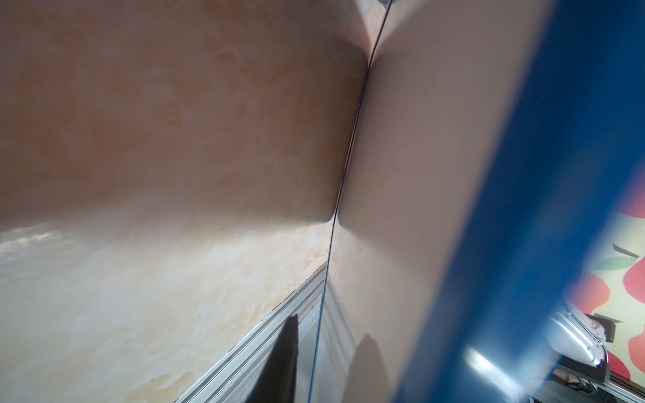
Along the camera's viewing axis, the spot at pixel (259, 342) is 26.9 cm out.
Comparing how far the spot at pixel (88, 149) and the spot at pixel (217, 196) are from the camera, the farther is the spot at pixel (217, 196).
From the lens, the spot at pixel (64, 270) is about 10.0 cm away.
Looking through the camera, the spot at pixel (148, 111) is about 10.7 cm away.
In camera coordinates, the spot at pixel (65, 385) has a depth of 11.6 cm.
The spot at pixel (263, 125) appears at a camera distance of 16.6 cm.
